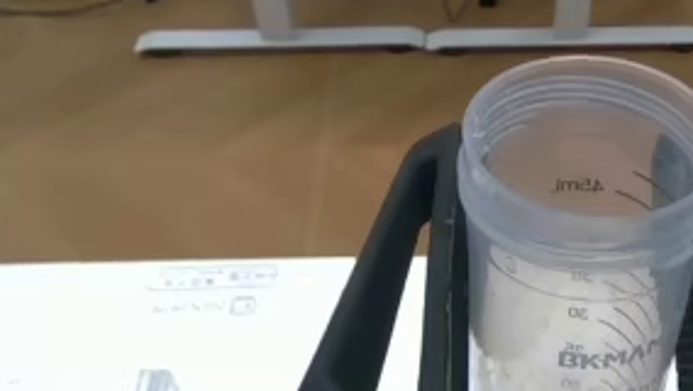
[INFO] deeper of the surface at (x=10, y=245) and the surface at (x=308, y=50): the surface at (x=308, y=50)
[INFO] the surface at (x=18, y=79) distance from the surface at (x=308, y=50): 0.57 metres
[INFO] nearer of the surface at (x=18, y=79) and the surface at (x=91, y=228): the surface at (x=91, y=228)
